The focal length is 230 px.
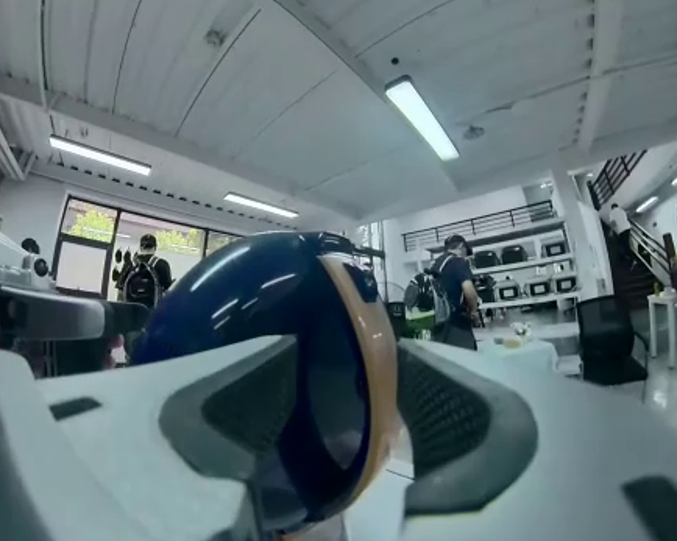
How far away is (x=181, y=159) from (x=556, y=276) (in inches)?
175.53

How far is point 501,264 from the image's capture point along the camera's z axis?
2492 millimetres

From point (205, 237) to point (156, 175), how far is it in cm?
167.0

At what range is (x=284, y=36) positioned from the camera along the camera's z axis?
1.070m

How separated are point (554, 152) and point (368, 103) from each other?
271.1 cm

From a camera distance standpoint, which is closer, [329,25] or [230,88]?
[329,25]

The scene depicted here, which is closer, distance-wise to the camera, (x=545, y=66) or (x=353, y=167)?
(x=545, y=66)

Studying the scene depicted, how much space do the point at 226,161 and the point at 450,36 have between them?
2.619 metres

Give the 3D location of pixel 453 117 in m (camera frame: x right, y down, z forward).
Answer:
(1.138, -1.472, 1.845)

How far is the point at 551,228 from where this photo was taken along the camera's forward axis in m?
2.261

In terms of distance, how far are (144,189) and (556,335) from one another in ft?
19.427

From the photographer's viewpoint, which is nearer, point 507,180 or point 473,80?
point 473,80

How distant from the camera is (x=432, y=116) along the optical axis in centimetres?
144.2

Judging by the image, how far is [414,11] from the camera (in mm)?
883

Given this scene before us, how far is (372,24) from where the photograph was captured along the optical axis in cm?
99.8

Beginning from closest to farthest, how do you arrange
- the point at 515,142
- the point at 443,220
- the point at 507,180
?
the point at 515,142, the point at 507,180, the point at 443,220

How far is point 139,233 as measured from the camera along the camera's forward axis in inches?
132.02

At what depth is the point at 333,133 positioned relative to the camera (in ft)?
6.939

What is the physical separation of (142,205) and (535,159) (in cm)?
614.0

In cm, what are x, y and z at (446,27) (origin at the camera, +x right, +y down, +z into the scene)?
(72.6, -158.6, 95.8)

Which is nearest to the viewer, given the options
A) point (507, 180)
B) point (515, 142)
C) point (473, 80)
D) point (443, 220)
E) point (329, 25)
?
point (329, 25)

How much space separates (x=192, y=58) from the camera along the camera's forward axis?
113.7 cm

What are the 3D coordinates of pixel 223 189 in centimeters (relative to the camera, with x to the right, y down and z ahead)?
(-178.8, -119.9, 328.8)
